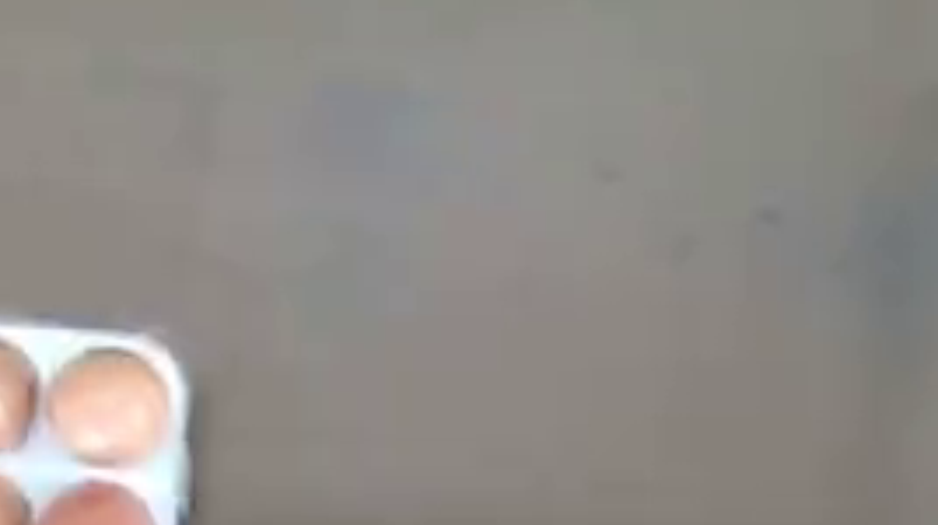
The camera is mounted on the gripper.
object width the orange-brown egg at <110, 397> (m)	0.041
camera-to-orange-brown egg at <110, 397> distance (m)	0.465
